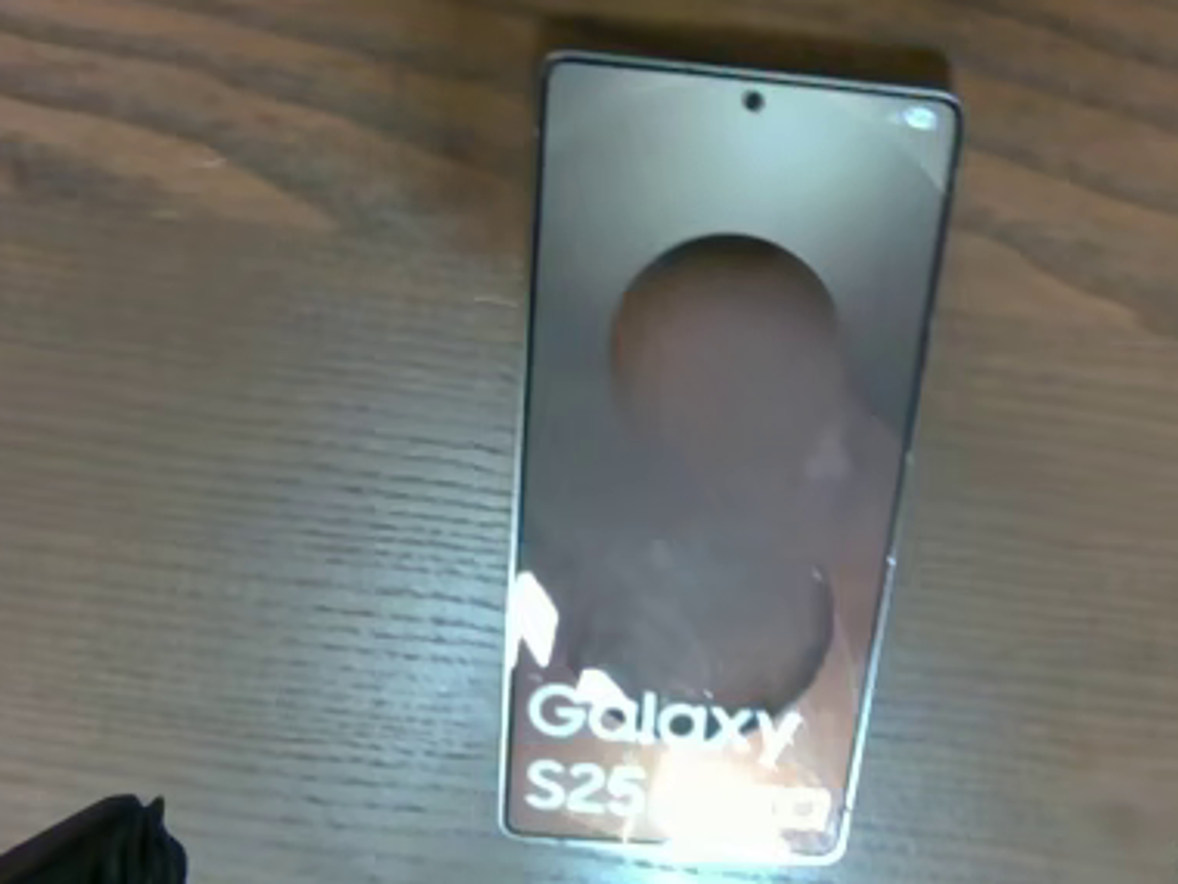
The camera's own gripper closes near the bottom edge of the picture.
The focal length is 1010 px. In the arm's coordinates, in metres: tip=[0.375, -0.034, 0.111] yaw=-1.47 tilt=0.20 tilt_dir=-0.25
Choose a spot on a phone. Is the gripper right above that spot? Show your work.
Phone: pixel (730, 454)
Going straight down, the gripper lands at: (638, 519)
Offset right in the picture ~ 0.018 m
Offset up in the picture ~ 0.013 m
Picture right, in the arm's axes = (cos(yaw), sin(yaw)) = (cos(-1.47), sin(-1.47)) = (0.101, -0.995)
Picture up, in the arm's axes = (-sin(yaw), cos(yaw)) = (0.995, 0.101)
Move = offset right * picture right + offset up * picture up = 0.018 * (0.101, -0.995) + 0.013 * (0.995, 0.101) = (0.015, -0.017) m
Target = tip + move = (0.375, -0.034) + (0.015, -0.017) = (0.390, -0.051) m
Length of the move = sqrt(0.015**2 + (-0.017)**2) = 0.023 m
Lined up (within 0.02 m)? 0.023 >= 0.02, so no
